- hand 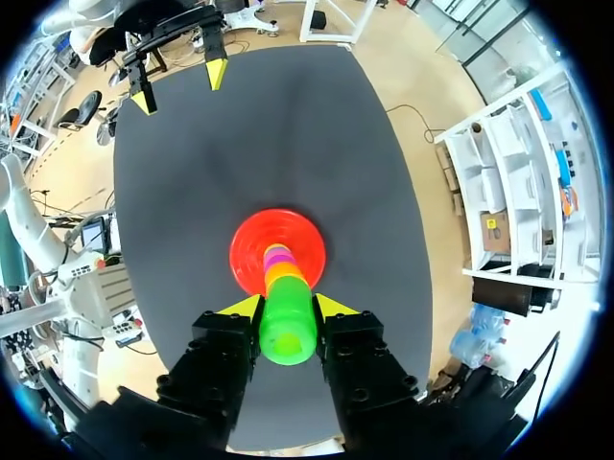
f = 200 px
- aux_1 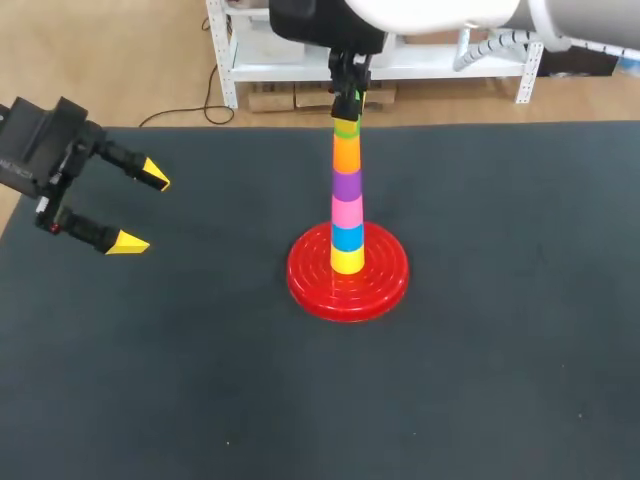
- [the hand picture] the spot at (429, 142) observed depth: 119.7cm
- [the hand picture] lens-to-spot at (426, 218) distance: 116.6cm
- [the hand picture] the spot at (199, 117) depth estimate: 36.1cm
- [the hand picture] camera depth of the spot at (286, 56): 38.8cm
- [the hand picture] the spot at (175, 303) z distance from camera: 34.0cm
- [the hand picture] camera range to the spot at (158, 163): 34.9cm
